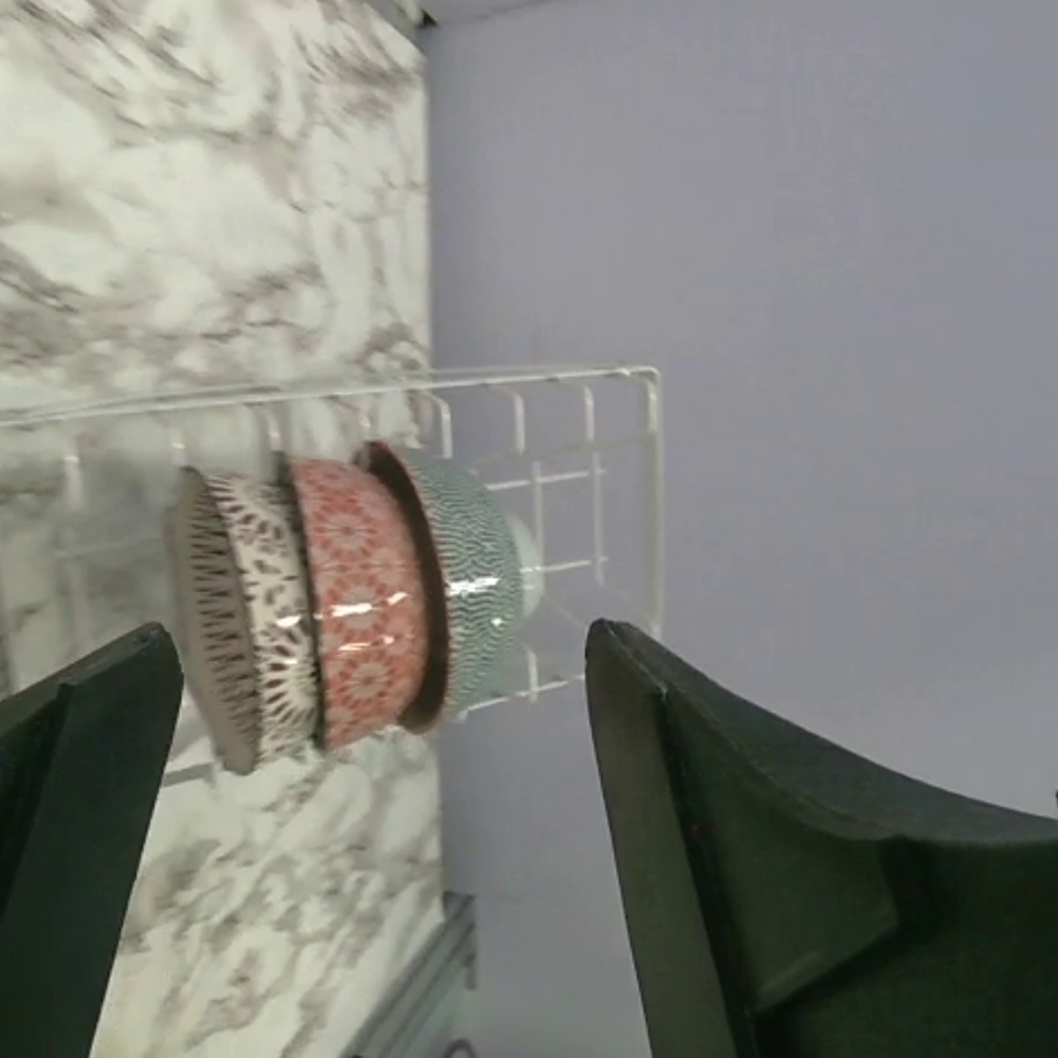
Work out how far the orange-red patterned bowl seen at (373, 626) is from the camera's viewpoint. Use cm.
28.9
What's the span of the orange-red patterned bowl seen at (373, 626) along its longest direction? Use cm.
9.4
